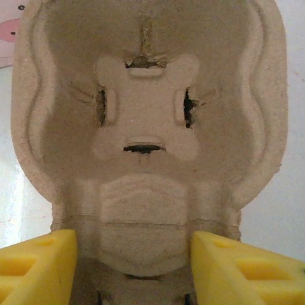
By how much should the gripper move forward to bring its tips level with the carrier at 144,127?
0.041 m.
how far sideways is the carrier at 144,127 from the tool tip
0.005 m right.
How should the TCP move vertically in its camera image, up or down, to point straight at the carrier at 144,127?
Up.
